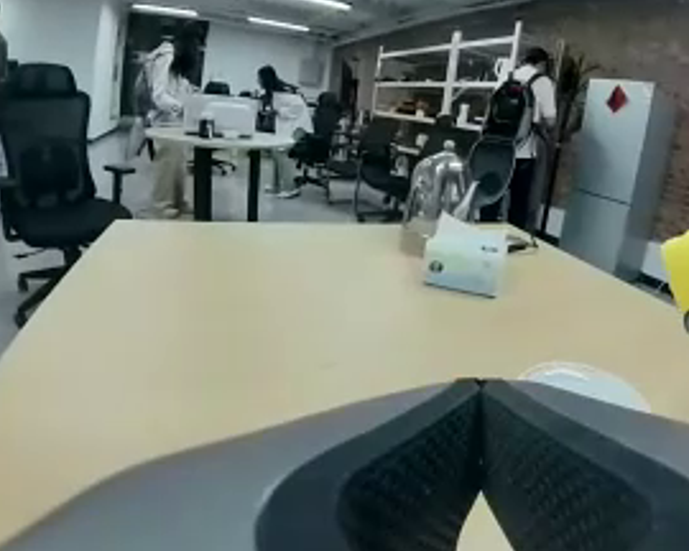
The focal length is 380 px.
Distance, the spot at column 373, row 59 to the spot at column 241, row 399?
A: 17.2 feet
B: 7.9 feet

A

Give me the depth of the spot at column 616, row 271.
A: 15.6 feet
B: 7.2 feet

B

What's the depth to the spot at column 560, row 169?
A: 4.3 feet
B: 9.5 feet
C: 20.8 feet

B

